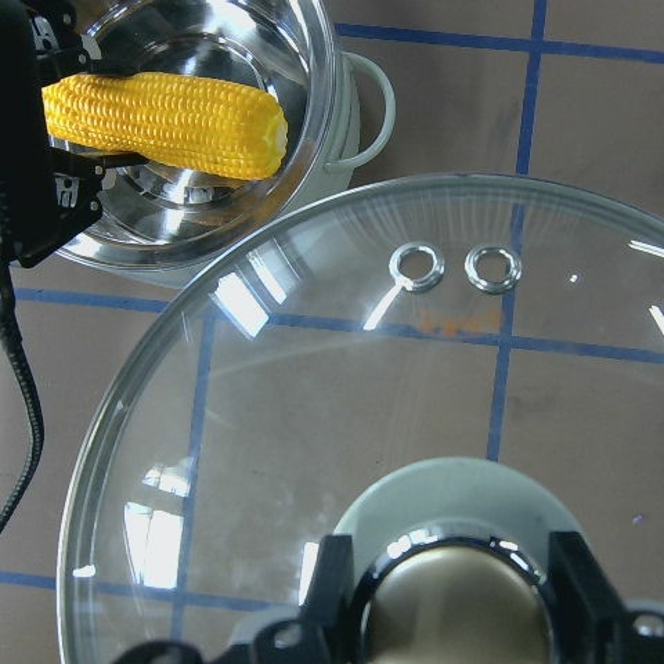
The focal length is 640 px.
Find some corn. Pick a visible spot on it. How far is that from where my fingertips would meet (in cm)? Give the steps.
Where the fingertips would meet: pixel (450, 568), depth ~ 16.0 cm
Corn: pixel (209, 125), depth ~ 39.0 cm
Ahead = object depth - fingertip depth = 39.0 - 16.0 = 23.0 cm
Right of the fingertips ~ -13.1 cm
Down from the fingertips ~ -18.4 cm
Straight-line distance = sqrt(ahead**2 + right**2 + down**2) = sqrt(23.0**2 + (-13.1)**2 + (-18.4)**2) = 32.2 cm
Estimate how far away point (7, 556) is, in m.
0.530
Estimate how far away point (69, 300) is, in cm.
52.4
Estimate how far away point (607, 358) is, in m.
0.494
